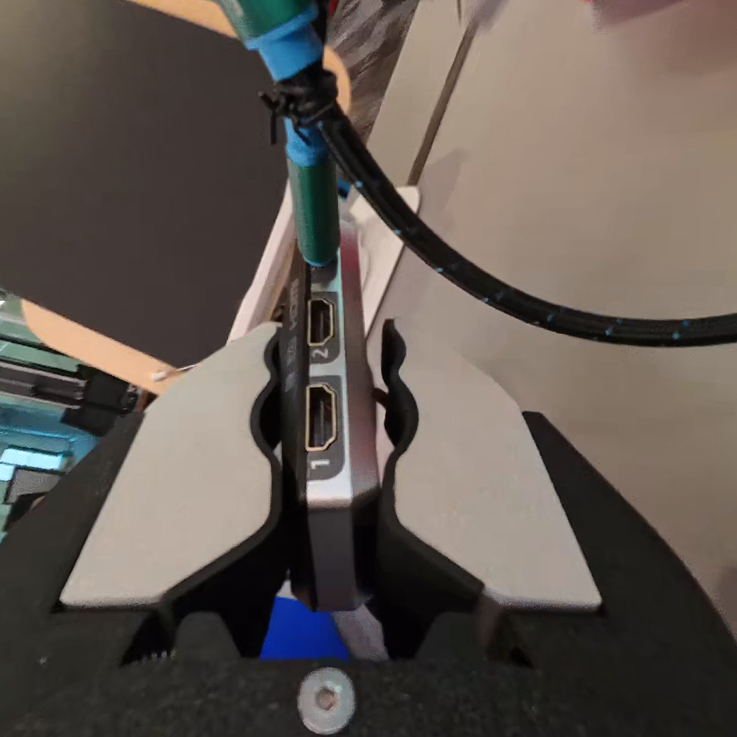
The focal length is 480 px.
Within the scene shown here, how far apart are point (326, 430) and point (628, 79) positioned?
1.108 feet

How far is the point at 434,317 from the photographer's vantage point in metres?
0.411

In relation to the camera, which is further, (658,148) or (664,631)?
(658,148)

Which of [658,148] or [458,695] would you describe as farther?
[658,148]

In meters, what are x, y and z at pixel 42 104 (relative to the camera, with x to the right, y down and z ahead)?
(-0.308, -0.247, 0.428)

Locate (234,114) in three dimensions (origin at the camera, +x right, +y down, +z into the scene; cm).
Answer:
(-11.8, -21.9, 40.5)

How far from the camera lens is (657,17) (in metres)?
0.305

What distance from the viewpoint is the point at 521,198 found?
363mm

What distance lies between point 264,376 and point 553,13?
0.437m

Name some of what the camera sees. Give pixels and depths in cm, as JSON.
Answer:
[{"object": "switch", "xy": [336, 412], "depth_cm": 8.8}]

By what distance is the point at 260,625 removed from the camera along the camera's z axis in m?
0.144

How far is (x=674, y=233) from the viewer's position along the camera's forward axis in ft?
0.852

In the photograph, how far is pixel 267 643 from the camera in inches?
13.47

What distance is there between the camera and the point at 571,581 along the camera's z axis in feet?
0.218

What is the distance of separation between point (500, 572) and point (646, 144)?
303 millimetres

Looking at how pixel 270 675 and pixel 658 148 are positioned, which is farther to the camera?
pixel 658 148

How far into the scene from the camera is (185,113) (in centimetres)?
40.9

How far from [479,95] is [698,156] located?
24.3 centimetres
